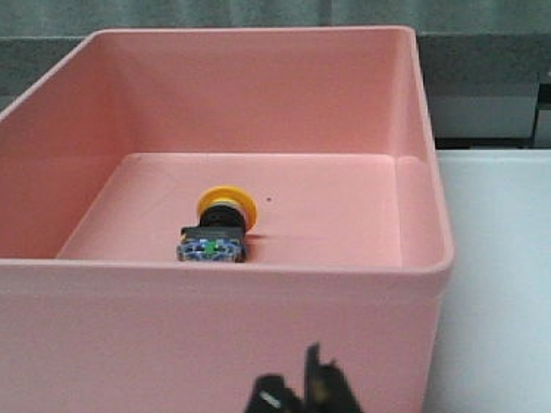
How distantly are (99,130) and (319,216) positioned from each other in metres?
0.181

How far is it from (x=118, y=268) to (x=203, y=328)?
4.3cm

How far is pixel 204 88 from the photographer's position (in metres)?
0.570

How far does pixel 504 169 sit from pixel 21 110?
0.347m

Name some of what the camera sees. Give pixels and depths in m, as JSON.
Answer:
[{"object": "pink bin", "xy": [160, 321], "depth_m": 0.293}, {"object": "button", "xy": [216, 227], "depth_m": 0.435}]

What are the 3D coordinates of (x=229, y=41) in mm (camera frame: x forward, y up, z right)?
(551, 124, -34)

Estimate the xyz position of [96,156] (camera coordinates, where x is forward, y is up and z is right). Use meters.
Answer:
(0.543, 0.037, -0.133)

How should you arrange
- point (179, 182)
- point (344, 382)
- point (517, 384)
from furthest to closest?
point (179, 182), point (517, 384), point (344, 382)

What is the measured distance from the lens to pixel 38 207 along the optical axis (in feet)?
1.481

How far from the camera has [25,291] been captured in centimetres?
29.0

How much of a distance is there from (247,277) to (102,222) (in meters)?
0.258

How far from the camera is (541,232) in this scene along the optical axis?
477mm

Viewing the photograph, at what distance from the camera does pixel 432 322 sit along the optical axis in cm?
28.3

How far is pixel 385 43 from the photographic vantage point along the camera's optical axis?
0.540 metres

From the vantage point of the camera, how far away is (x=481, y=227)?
0.486m

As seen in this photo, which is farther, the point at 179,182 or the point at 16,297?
the point at 179,182

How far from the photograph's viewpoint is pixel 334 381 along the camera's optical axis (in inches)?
4.26

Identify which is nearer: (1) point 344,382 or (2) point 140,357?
(1) point 344,382
